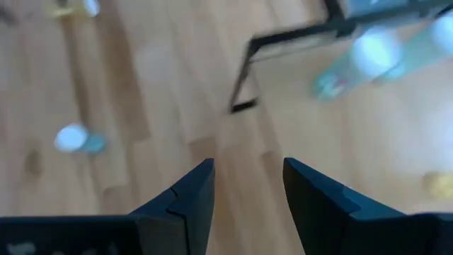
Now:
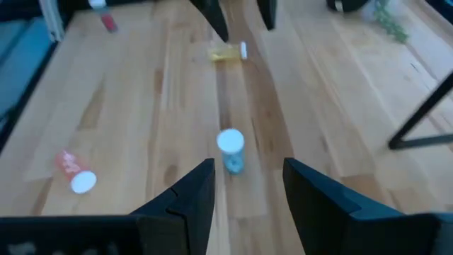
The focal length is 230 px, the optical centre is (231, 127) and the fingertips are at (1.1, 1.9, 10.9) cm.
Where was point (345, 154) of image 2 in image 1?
[194, 122]
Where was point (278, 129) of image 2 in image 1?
[135, 103]
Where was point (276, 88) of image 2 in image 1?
[132, 54]
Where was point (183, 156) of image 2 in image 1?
[43, 142]
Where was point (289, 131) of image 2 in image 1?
[146, 104]
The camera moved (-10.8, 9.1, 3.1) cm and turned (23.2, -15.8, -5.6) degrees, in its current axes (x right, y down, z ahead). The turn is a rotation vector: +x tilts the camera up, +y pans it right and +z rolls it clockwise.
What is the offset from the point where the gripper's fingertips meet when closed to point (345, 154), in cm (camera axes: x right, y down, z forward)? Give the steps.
In image 1: (194, 122)
Lens distortion: small
Without the rotation = (194, 122) rotated by (-23.2, 15.8, 5.6) degrees = (254, 219)
Shift in x = 254 − 345 = -91 px
Pixels from centre = 254 − 231 = 23 px
Depth = (focal length × move right − pixels from centre × move ahead) ÷ shift = (230 × (-10.8) − 23 × 3.1) ÷ (-91) = (-2484 − 71.3) ÷ (-91) = -2555.3 ÷ (-91) = 28.1 cm
Right of the camera = (x − centre x) × depth ÷ focal length = (345 − 231) × 28.1 ÷ 230 = 13.9 cm
Down from the camera = (y − centre y) × depth ÷ focal length = (154 − 127) × 28.1 ÷ 230 = 3.3 cm
From the fingertips = (right, down, depth) − fingertips = (13.9, 3.3, 28.1) − (1.1, 1.9, 10.9) = (12.8, 1.4, 17.2) cm
Between the fingers? no
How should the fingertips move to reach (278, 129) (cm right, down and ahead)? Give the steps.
In image 1: (135, 103)
Lens distortion: small
Without the rotation = (135, 103) rotated by (-23.2, 15.8, 5.6) degrees = (200, 191)
Shift in x = 200 − 278 = -78 px
Pixels from centre = 200 − 231 = -31 px
Depth = (focal length × move right − pixels from centre × move ahead) ÷ shift = (230 × (-10.8) − (-31) × 3.1) ÷ (-78) = (-2484 − (-96.1)) ÷ (-78) = -2387.9 ÷ (-78) = 30.6 cm
Right of the camera = (x − centre x) × depth ÷ focal length = (278 − 231) × 30.6 ÷ 230 = 6.3 cm
Down from the camera = (y − centre y) × depth ÷ focal length = (129 − 127) × 30.6 ÷ 230 = 0.3 cm
From the fingertips = (right, down, depth) − fingertips = (6.3, 0.3, 30.6) − (1.1, 1.9, 10.9) = (5.2, -1.6, 19.7) cm
Between the fingers? no
